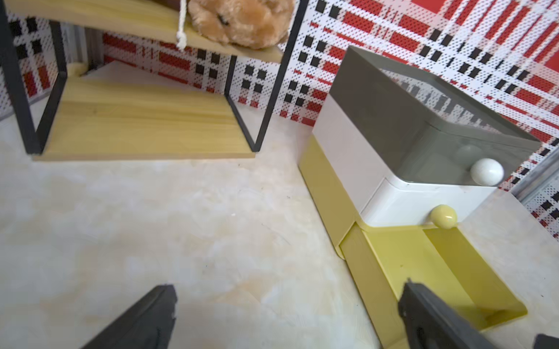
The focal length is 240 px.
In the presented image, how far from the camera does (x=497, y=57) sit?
1.741 ft

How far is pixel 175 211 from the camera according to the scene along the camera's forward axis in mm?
320

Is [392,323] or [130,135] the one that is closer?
[392,323]

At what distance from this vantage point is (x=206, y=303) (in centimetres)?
25.9

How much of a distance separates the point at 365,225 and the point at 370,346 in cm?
12.2

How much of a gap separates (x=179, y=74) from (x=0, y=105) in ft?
0.962

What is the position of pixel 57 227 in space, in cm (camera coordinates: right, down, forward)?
(-22.9, 5.1, 26.5)

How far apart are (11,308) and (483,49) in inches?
32.68

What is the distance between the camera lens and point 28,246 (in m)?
0.246

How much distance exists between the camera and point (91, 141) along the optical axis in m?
0.343

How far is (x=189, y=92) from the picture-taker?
515mm

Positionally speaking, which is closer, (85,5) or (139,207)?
(85,5)

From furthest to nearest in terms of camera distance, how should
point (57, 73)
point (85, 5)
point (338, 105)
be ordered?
point (57, 73) → point (338, 105) → point (85, 5)

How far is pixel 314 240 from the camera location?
358mm

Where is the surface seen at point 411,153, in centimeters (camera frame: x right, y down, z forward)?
(13.5, -2.0, 24.3)

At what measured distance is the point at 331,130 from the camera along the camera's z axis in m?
0.370

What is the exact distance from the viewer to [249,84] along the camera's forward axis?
0.594m

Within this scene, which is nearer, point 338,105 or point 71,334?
point 71,334

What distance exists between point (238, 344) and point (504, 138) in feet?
1.100

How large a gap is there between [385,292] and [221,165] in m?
0.285

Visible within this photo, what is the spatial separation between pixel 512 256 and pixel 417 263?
27.7 cm

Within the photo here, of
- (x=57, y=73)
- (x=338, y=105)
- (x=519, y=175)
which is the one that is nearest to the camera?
(x=338, y=105)

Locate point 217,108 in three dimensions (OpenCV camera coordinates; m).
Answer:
(-0.126, -0.129, 0.504)
